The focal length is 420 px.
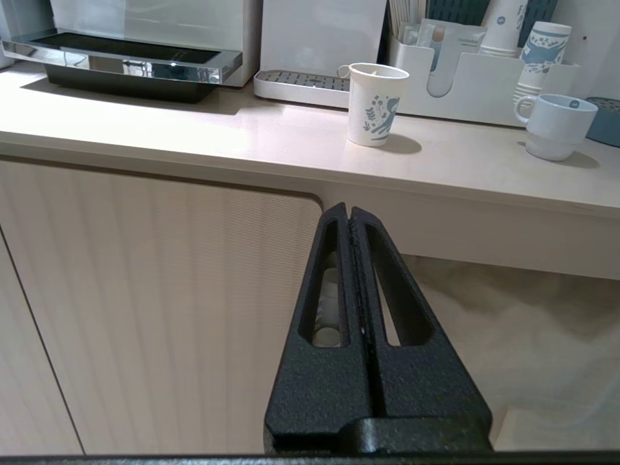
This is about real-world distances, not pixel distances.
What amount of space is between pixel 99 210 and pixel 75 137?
8.8 cm

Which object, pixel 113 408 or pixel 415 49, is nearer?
pixel 415 49

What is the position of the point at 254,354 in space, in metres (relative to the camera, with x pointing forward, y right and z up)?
(0.636, -0.083, -0.182)

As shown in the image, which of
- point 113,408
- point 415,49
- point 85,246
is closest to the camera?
point 85,246

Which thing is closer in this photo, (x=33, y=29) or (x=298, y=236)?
(x=298, y=236)

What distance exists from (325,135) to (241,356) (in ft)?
1.145

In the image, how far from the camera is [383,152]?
536mm

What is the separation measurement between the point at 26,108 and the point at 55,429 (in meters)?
0.599

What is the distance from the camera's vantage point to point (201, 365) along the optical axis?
659 millimetres

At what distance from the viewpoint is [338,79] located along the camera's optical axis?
0.710m

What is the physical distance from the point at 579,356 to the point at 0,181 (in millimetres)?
921

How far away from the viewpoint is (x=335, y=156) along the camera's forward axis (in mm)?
507

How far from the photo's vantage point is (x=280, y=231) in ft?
1.684

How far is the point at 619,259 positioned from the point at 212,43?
0.640 meters

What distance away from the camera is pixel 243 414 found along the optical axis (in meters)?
0.724

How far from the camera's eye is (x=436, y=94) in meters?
0.656

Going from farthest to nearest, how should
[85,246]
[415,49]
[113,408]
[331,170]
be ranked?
1. [113,408]
2. [415,49]
3. [85,246]
4. [331,170]

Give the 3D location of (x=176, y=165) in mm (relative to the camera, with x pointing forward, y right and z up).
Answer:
(484, -151, 76)

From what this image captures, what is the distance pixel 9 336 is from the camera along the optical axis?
0.650 m

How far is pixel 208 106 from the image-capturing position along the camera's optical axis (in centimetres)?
60.9

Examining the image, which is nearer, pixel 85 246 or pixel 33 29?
pixel 85 246

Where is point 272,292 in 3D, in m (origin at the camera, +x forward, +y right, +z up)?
(0.566, -0.049, -0.079)

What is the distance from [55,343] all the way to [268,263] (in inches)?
15.04
